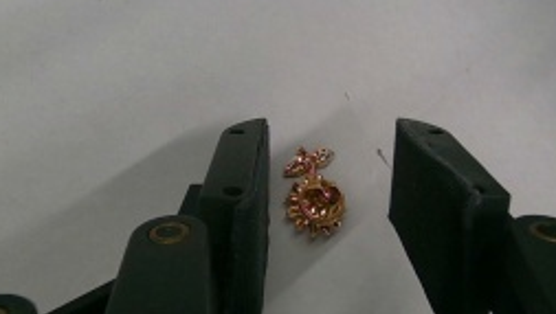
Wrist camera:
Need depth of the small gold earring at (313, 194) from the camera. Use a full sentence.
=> Looking through the camera, the small gold earring at (313, 194) is about 0.115 metres away.
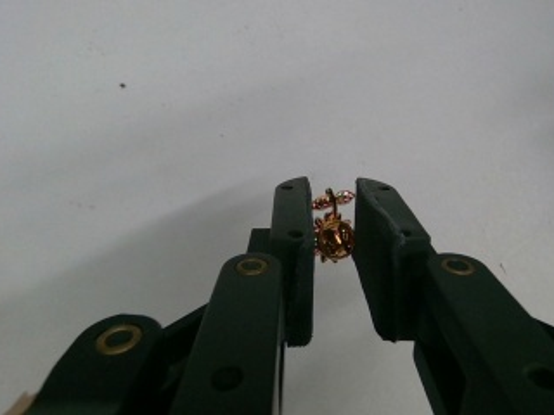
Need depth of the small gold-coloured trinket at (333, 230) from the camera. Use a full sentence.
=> Looking through the camera, the small gold-coloured trinket at (333, 230) is about 0.102 metres away.
